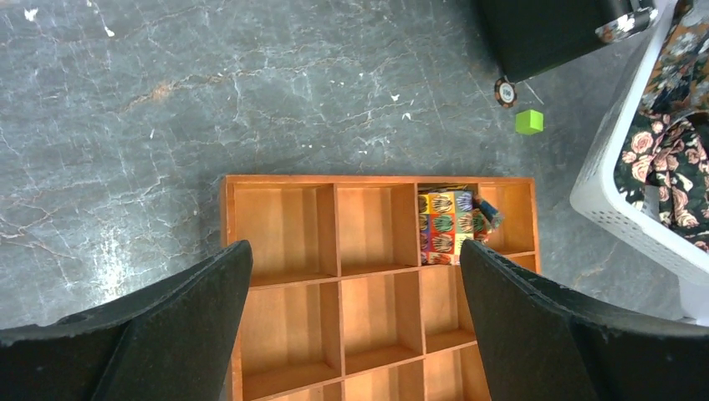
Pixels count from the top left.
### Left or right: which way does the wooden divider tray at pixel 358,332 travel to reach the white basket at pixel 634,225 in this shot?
right

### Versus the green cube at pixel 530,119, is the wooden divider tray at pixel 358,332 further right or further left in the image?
left

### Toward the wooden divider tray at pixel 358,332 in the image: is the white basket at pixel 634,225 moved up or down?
down

